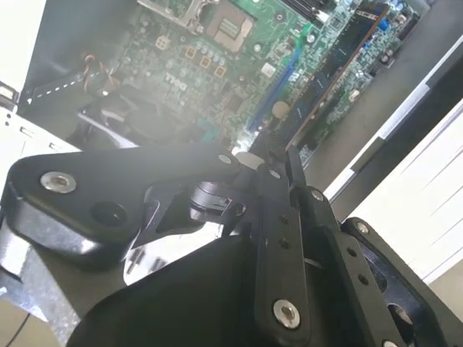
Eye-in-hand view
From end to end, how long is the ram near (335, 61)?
Physically, the ram near (335, 61) is about 7.4 centimetres in length.

